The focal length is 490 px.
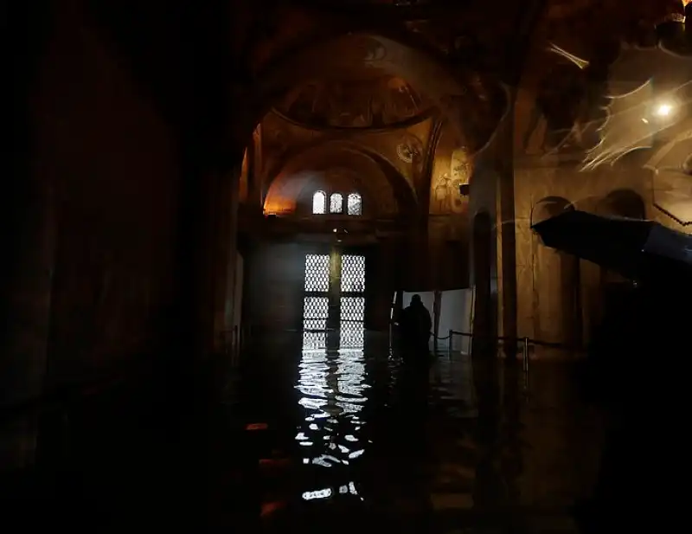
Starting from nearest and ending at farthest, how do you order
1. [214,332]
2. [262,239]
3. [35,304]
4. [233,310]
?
[35,304] → [214,332] → [233,310] → [262,239]

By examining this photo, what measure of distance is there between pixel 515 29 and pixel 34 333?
10.1 meters

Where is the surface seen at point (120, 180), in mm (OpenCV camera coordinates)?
(-2504, -961, 5488)

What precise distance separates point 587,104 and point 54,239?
943 cm

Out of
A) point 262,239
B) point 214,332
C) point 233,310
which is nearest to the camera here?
point 214,332

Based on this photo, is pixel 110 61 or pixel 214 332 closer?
pixel 110 61

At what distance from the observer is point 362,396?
6.03m

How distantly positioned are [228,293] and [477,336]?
562 centimetres

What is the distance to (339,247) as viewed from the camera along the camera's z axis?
70.3ft

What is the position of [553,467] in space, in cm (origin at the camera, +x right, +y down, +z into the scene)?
(145, 140, 345)

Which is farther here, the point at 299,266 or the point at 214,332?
the point at 299,266

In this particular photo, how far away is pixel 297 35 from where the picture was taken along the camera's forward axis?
10.8 meters

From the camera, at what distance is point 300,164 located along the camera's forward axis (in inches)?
815

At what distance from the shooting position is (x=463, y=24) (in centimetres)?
1039

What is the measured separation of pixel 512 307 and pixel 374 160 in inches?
459

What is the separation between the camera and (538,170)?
10.2 metres

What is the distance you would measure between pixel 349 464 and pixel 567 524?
4.73ft

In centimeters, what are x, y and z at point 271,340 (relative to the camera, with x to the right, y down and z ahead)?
(-235, 231, 1553)

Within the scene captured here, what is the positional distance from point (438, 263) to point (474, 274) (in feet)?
24.9

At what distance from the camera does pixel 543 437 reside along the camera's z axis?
4.24 metres

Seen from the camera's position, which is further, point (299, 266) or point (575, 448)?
point (299, 266)

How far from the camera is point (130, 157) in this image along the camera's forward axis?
19.2 feet

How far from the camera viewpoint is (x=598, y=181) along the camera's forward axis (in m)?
10.1
